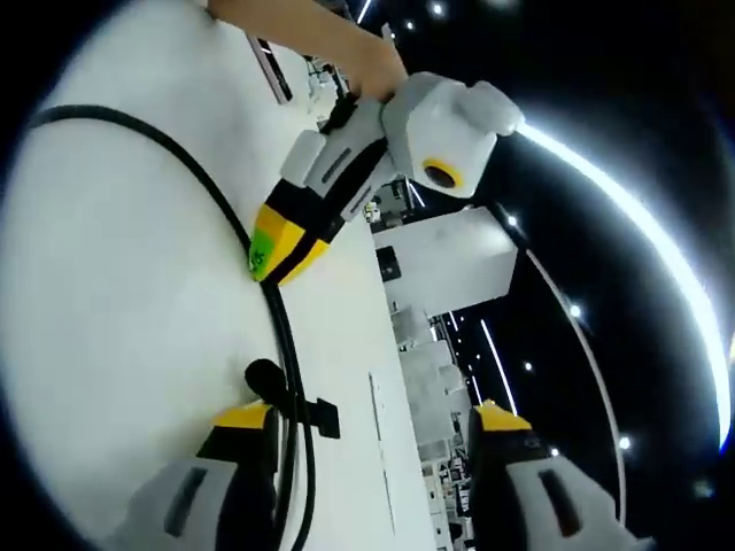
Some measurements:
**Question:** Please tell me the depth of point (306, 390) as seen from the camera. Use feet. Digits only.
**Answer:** 0.6

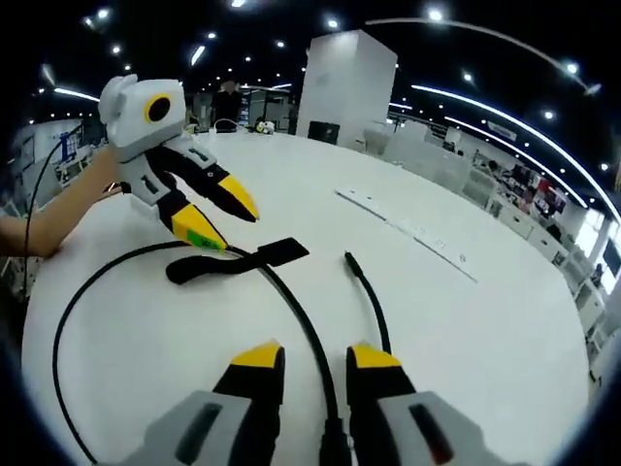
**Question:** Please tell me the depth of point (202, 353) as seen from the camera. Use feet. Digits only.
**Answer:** 0.4

